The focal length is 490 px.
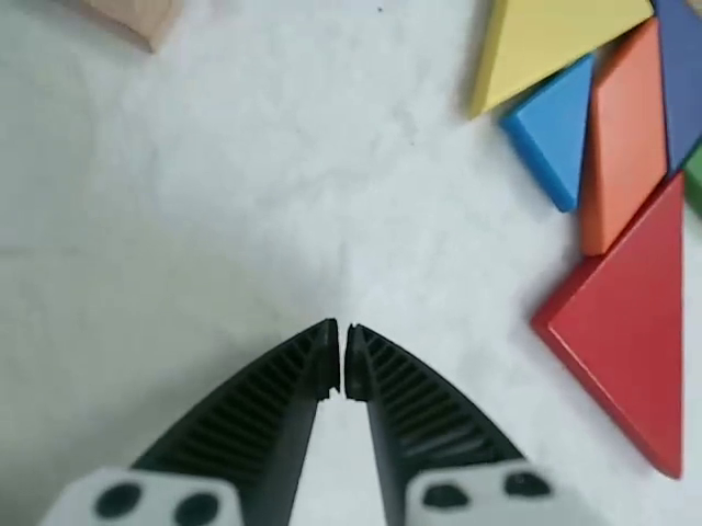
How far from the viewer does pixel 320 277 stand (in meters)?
0.130

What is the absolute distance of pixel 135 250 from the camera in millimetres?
120

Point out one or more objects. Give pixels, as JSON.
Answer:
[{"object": "blue triangle", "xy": [554, 132]}]

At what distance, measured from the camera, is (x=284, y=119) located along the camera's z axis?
12.8cm

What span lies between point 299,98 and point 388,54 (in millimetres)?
28

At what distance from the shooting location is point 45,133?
11.6 centimetres

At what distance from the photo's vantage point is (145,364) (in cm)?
12.1

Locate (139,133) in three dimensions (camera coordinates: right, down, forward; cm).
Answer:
(-5.4, -3.2, 12.0)

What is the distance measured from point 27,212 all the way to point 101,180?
1.8cm

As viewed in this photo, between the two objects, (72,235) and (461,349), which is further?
(461,349)

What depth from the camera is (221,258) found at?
0.125m

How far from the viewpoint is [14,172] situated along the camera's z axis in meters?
0.115

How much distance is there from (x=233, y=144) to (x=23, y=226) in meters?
0.052

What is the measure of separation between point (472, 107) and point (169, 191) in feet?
0.274

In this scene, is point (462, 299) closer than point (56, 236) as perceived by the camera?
No

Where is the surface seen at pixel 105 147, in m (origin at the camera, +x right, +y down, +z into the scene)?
(-0.062, -0.028, 0.119)

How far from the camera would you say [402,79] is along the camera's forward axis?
0.135m
